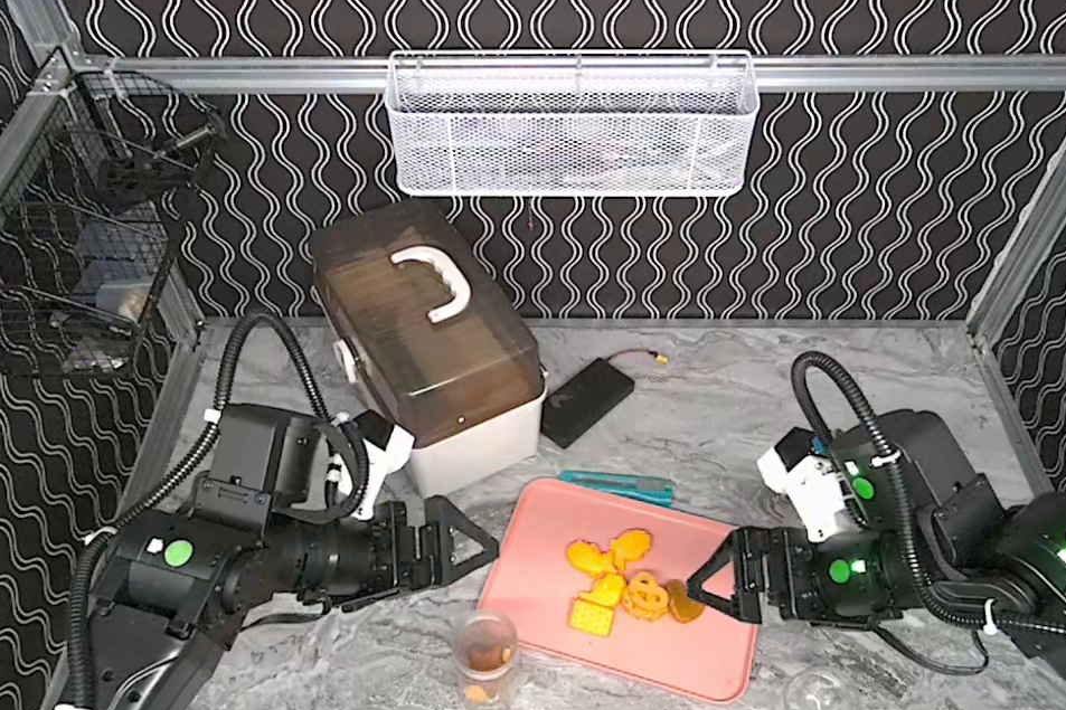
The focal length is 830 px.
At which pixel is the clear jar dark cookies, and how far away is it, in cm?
(487, 650), 85.1 cm
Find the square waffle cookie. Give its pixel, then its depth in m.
(583, 615), 0.927 m
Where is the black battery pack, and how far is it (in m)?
(593, 390), 1.122 m
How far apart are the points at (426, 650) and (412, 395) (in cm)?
28.4
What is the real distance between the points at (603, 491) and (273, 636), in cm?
42.2
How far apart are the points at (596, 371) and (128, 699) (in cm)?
79.5
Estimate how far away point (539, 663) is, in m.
0.91
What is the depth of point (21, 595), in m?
0.87
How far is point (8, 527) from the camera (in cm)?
85.8
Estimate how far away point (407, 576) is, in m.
0.59
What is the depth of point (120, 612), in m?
0.46
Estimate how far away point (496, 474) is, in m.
1.05
